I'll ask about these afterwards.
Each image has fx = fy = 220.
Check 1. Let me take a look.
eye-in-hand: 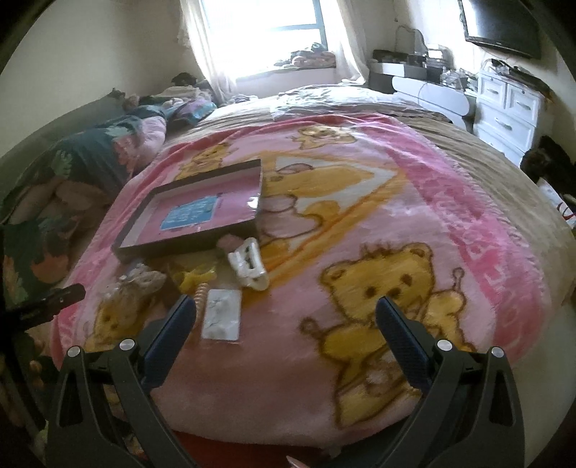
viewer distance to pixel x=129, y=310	22 centimeters.
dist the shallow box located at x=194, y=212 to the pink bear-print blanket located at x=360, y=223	31 centimeters.
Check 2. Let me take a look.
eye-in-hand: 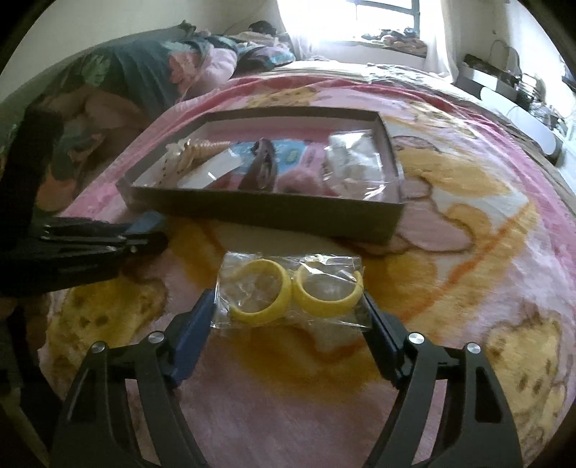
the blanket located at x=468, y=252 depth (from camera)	15 centimeters.
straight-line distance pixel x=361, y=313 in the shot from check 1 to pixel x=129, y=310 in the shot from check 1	28 centimeters.
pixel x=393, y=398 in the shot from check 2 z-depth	9 centimeters.
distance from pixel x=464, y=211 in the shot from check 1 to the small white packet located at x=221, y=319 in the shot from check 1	42 centimeters.
